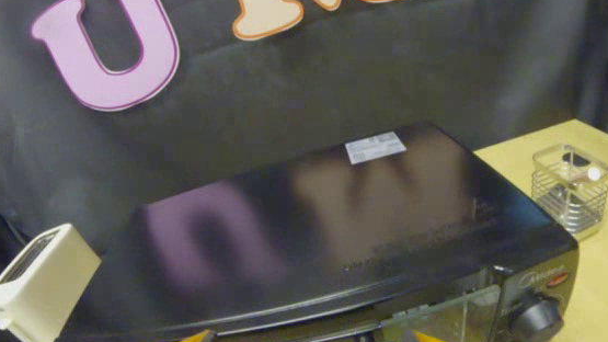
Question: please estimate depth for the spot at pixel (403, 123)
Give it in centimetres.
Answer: roughly 63.8 centimetres

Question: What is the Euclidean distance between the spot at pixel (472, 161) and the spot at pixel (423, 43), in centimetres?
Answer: roughly 42.3 centimetres

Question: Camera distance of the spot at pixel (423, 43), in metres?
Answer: roughly 0.569 metres

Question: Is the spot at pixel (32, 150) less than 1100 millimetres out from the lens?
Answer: yes

